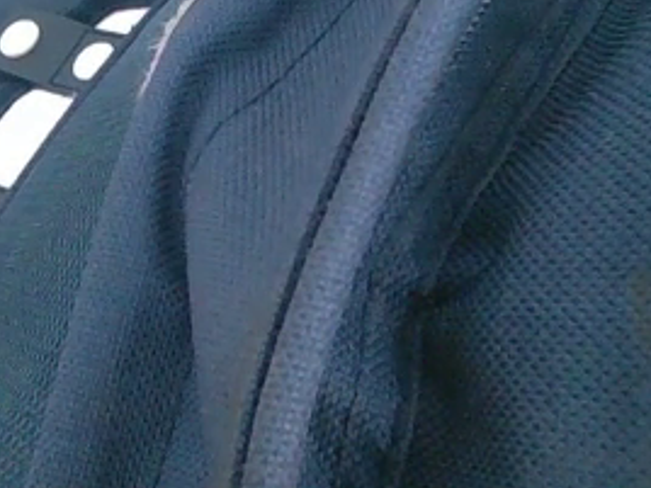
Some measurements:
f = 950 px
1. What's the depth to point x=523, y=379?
10 cm
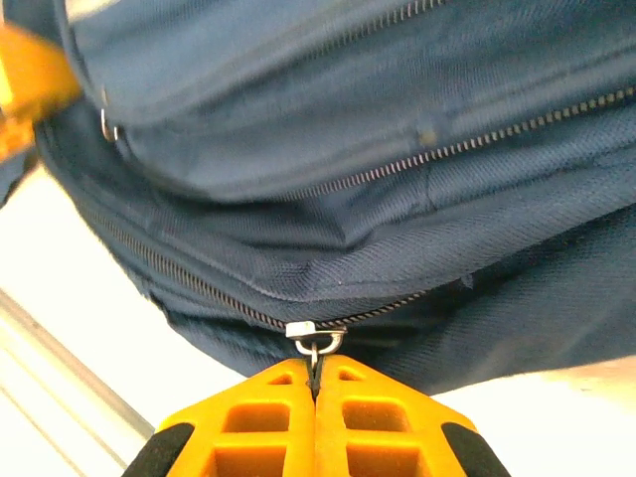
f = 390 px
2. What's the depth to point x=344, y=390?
7 cm
